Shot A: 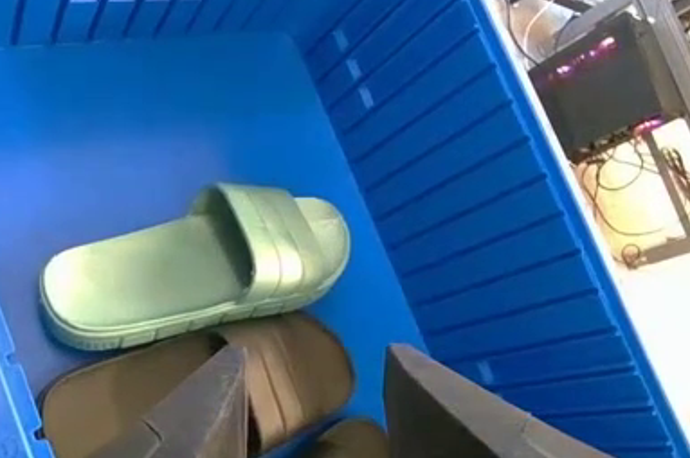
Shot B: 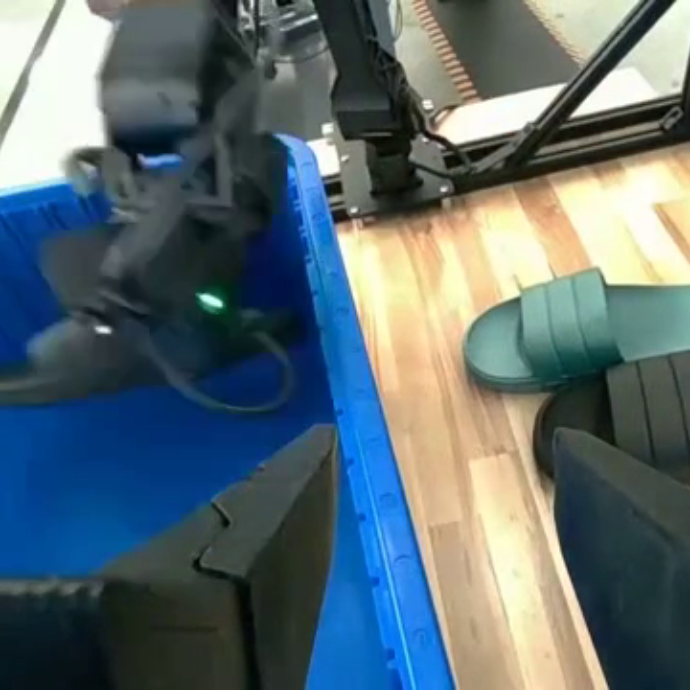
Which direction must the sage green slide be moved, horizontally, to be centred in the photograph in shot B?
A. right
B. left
B
